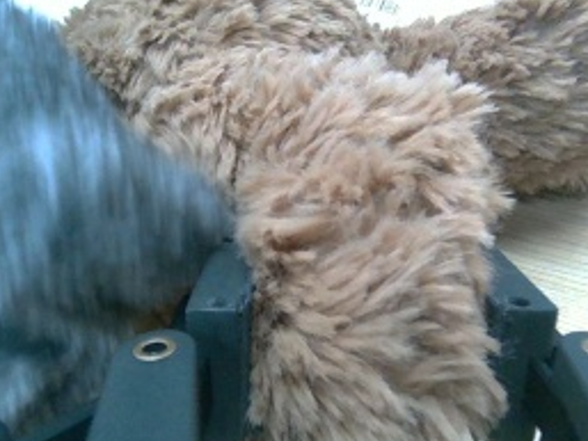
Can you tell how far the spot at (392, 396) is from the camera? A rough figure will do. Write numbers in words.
Seven centimetres.
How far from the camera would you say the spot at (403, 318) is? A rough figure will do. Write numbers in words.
Seven centimetres.
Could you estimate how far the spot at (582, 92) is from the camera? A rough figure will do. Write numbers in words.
Fourteen centimetres.
